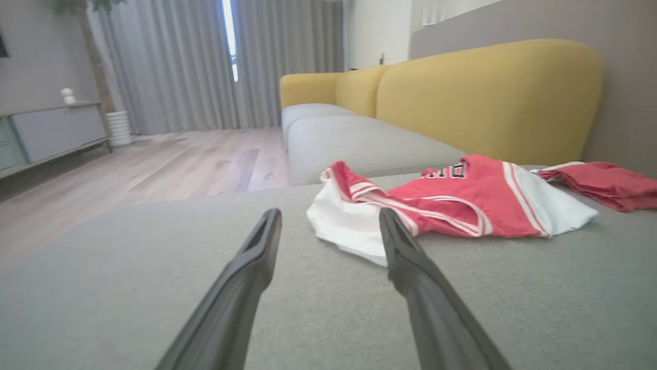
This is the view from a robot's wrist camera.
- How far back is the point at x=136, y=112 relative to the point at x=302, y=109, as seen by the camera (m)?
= 1.17
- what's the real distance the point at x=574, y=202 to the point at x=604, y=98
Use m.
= 0.66
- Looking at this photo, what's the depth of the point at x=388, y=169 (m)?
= 0.70
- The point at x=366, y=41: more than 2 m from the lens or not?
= yep
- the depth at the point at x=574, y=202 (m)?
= 0.33
